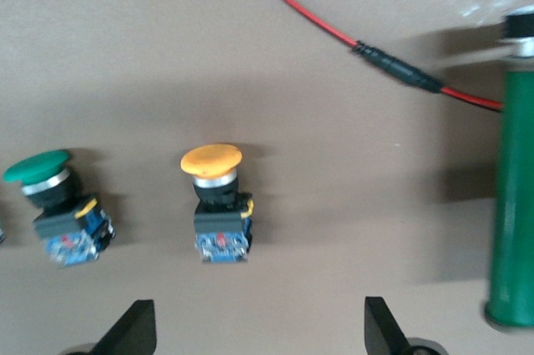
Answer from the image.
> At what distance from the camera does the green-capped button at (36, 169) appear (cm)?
23.0 cm
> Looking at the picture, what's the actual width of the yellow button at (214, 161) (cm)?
3.8 cm
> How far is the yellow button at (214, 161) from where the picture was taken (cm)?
22.4 cm
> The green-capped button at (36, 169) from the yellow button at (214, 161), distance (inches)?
4.6 in
